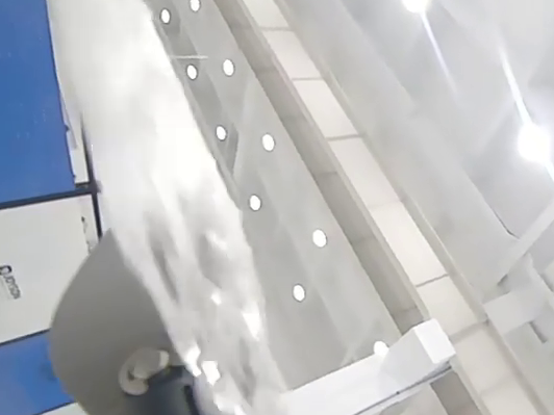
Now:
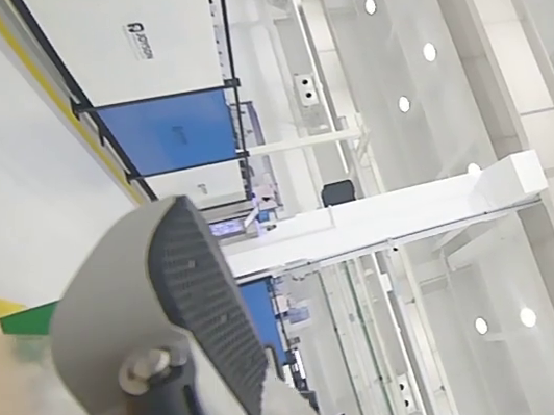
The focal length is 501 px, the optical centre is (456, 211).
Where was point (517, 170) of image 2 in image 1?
[421, 341]
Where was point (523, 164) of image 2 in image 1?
[427, 335]
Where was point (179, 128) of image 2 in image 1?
[54, 360]
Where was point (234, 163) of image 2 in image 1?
hidden
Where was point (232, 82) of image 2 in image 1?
hidden
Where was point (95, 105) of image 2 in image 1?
out of view
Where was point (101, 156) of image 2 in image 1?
out of view
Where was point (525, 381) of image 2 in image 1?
out of view
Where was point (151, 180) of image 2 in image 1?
out of view
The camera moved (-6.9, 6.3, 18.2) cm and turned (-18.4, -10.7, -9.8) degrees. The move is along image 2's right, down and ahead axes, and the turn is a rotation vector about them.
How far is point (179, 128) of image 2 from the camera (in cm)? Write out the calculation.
Match in image 1: (54, 360)
Lens distortion: too large to triangulate
Depth: about 397.4 cm
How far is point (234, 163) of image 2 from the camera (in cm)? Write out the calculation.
Match in image 1: hidden, so can't triangulate
Depth: about 481.3 cm
